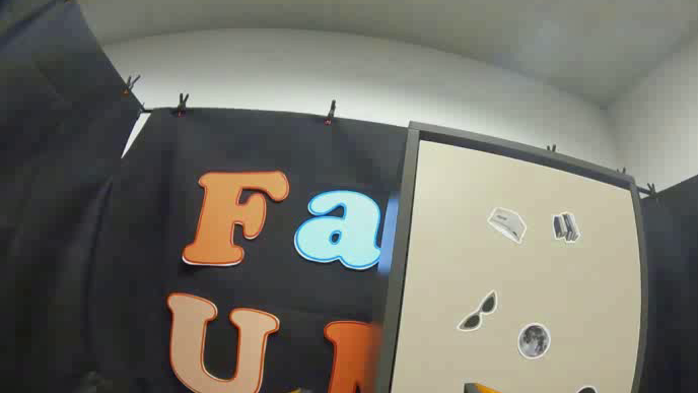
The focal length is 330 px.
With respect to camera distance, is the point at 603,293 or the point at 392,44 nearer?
the point at 603,293

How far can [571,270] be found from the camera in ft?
1.08

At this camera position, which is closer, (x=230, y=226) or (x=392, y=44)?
(x=230, y=226)

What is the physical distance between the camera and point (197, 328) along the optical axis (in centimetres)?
69.4

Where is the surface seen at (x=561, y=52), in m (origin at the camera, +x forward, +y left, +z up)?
(1.715, -1.420, 1.237)

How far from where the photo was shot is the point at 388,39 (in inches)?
85.54

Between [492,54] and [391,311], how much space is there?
2.38 m

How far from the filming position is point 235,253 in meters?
0.80

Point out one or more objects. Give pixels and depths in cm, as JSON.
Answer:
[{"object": "cabinet", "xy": [510, 351], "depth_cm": 28.2}]

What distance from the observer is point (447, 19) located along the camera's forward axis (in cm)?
184.5

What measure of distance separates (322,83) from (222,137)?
3.728ft

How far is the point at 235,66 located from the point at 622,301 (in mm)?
2416

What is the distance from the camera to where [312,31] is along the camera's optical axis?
2155 mm

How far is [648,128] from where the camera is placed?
4.768 feet

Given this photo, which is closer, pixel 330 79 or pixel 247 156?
pixel 247 156

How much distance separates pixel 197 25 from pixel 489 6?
2255 millimetres

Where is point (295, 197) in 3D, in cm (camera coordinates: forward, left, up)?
(89.9, 14.9, -0.1)

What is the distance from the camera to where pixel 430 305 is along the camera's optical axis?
0.31m
